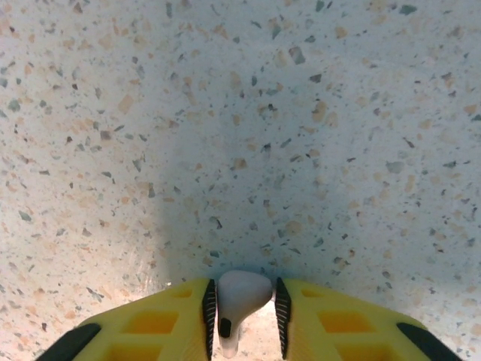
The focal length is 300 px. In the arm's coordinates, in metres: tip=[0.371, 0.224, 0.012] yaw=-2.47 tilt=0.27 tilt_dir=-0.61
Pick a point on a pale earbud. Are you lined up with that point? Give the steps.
Pale earbud: pixel (244, 291)
Going straight down, the gripper lands at: (245, 292)
Gap right in the image ≈ 0.000 m
Gap up in the image ≈ 0.004 m
Image right, in the arm's axes = (cos(yaw), sin(yaw)) = (cos(-2.47), sin(-2.47)) = (-0.783, -0.622)
Image up, in the arm's axes = (-sin(yaw), cos(yaw)) = (0.622, -0.783)
Move = gap right × image right + gap up × image up = 0.000 × (-0.783, -0.622) + 0.004 × (0.622, -0.783) = (0.002, -0.003) m
Target = tip + move = (0.371, 0.224) + (0.002, -0.003) = (0.373, 0.221) m
Length of the move = √(0.002² + (-0.003)²) = 0.004 m
Lined up (within 0.02 m)? 0.004 < 0.02, so yes
